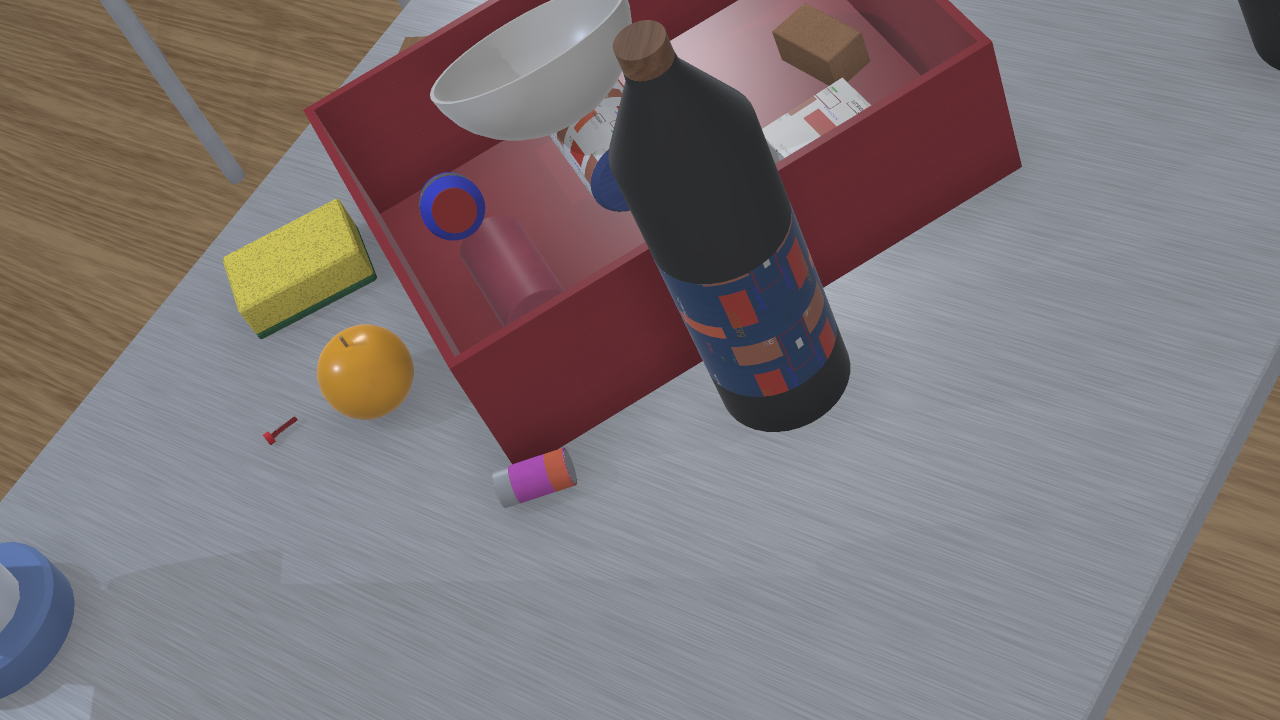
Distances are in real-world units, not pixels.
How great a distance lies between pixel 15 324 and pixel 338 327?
5.823 ft

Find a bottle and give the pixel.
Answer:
(724,236)

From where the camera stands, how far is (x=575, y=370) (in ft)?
4.053

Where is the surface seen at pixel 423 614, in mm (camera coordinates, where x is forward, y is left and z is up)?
(1230, 140, -164)

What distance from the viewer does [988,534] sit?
3.724ft

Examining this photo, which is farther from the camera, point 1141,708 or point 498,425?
point 1141,708

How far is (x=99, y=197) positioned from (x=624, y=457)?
2105 mm

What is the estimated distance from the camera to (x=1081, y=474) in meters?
1.140

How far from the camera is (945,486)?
3.820 ft

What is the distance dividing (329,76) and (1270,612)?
1.766 metres

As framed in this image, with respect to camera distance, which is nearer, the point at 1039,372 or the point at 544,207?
the point at 1039,372

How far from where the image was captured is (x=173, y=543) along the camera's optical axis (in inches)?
52.56

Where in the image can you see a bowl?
(543, 88)

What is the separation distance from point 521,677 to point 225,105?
218.5 centimetres

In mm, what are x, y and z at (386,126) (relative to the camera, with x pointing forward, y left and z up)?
(1416, 188, 173)

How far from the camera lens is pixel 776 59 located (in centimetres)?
143.1

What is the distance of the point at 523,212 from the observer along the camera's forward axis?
4.654 feet

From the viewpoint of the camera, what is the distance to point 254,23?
10.797ft

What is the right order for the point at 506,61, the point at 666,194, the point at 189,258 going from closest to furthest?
the point at 666,194, the point at 506,61, the point at 189,258
